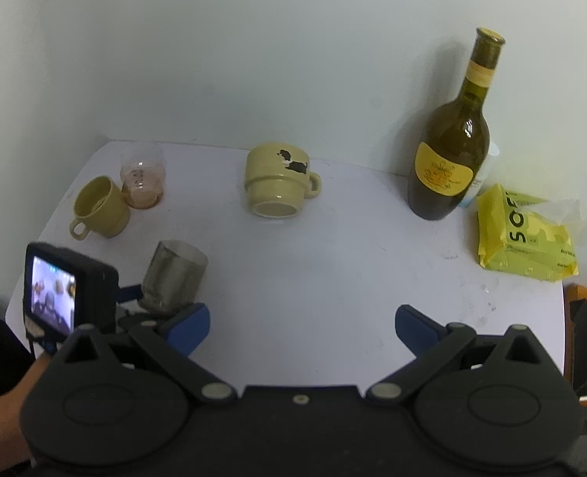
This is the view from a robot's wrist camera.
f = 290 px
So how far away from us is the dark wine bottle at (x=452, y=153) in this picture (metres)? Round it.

0.28 m.

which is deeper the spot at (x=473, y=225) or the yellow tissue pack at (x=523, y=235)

The spot at (x=473, y=225).

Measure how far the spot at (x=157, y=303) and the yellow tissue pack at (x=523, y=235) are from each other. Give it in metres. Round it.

0.46 m.

